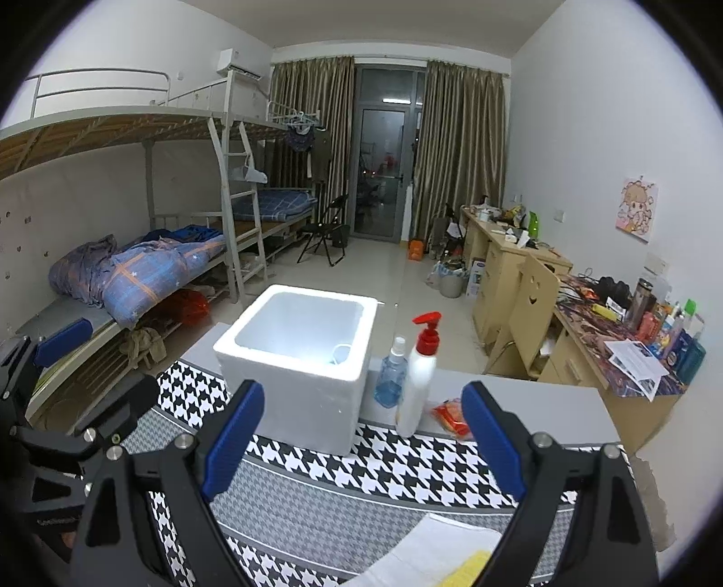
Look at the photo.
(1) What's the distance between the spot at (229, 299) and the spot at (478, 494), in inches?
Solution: 91.2 in
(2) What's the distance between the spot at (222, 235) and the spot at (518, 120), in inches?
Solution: 134.5 in
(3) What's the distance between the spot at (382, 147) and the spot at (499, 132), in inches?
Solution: 64.1 in
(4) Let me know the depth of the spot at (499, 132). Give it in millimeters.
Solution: 2755 mm
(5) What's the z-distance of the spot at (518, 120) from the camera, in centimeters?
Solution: 235.9 cm
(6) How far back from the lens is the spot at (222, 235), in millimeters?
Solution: 1782 mm
